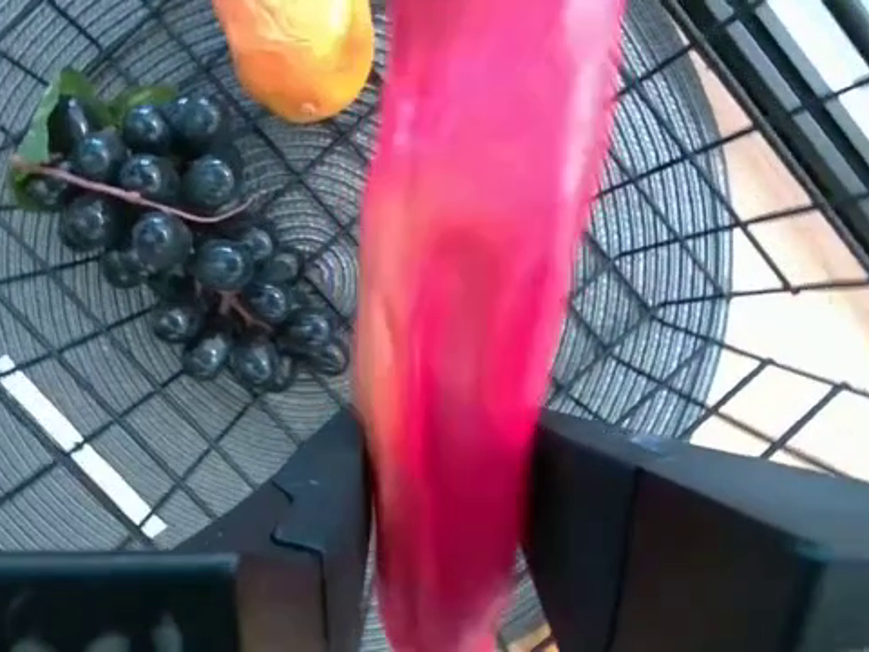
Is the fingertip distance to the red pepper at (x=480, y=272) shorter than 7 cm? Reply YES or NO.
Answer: YES.
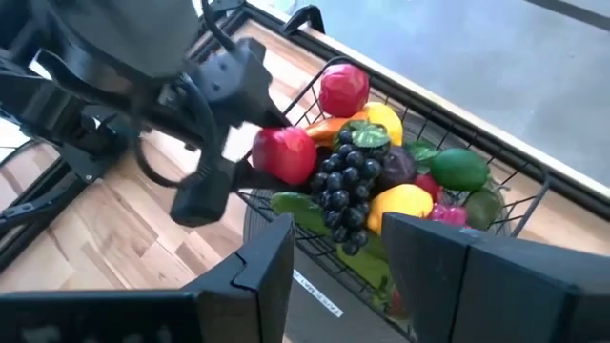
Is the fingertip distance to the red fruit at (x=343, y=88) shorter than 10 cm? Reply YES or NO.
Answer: NO.
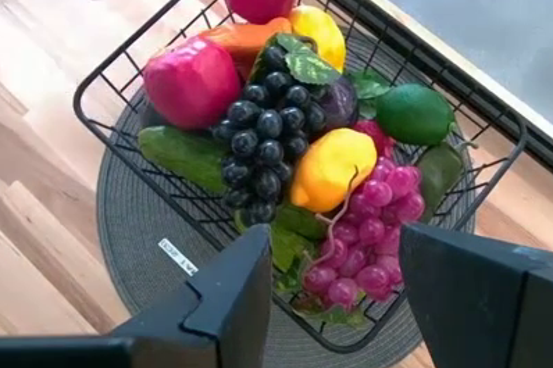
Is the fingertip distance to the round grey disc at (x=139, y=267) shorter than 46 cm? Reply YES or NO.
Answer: YES.
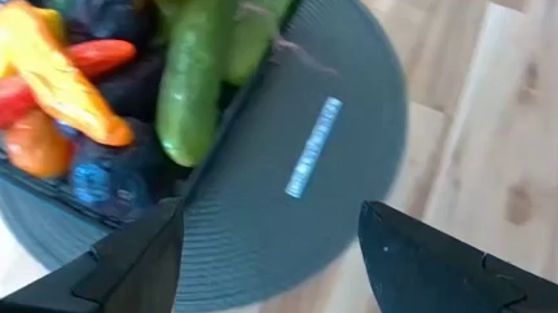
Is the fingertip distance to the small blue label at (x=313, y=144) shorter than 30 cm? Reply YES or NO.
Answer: YES.
